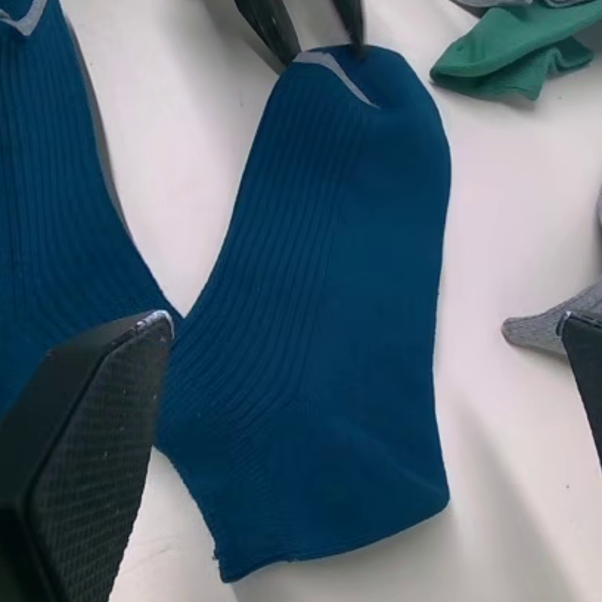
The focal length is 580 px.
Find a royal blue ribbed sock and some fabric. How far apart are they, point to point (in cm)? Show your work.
Royal blue ribbed sock: at (8, 255), depth ≈ 18.4 cm
Fabric: at (297, 425), depth ≈ 17.4 cm
Offset in the image plane ≈ 10.7 cm
Depth offset = 18.4 - 17.4 = 1.0 cm
Straight-line distance = √(offset in the image plane² + depth offset²) = √(10.7² + 1.0²) = 10.7 cm
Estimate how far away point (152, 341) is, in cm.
9.3
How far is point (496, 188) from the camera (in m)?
0.236
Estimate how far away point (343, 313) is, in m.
0.196
